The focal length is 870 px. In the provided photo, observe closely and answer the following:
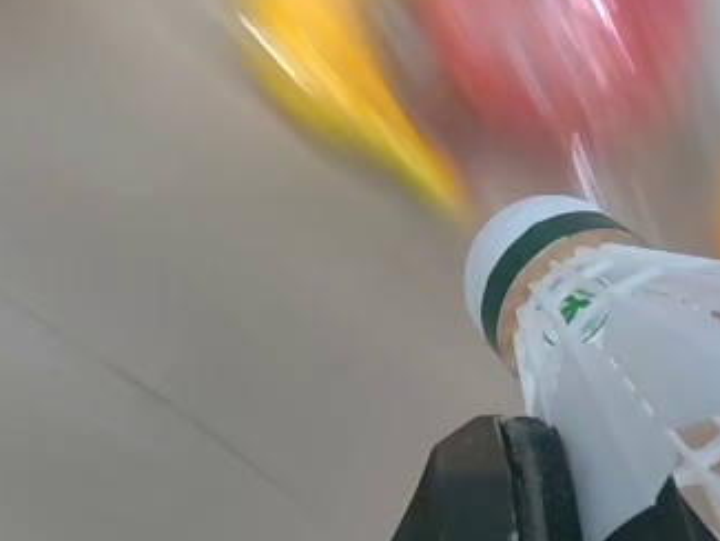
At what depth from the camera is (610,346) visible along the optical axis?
93 mm

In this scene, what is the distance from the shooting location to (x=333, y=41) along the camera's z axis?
0.25 m

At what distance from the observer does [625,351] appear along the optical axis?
9.2 centimetres

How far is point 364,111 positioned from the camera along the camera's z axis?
23.4 cm

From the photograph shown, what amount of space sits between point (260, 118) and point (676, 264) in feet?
0.55

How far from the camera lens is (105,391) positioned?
6.98 inches

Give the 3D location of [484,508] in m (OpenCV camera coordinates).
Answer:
(0.010, 0.019, 0.067)

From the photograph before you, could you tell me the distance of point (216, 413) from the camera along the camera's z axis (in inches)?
6.98

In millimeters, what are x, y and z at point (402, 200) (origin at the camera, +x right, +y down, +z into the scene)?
(11, -18, 230)

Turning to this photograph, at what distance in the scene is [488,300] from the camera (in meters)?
0.11

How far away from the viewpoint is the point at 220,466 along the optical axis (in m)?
0.17

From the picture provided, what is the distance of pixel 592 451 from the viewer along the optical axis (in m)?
0.07

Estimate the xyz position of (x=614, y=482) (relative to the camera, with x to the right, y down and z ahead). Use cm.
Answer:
(2.1, 1.7, 6.8)

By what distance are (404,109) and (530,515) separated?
0.602 ft

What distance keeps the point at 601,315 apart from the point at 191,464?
98mm
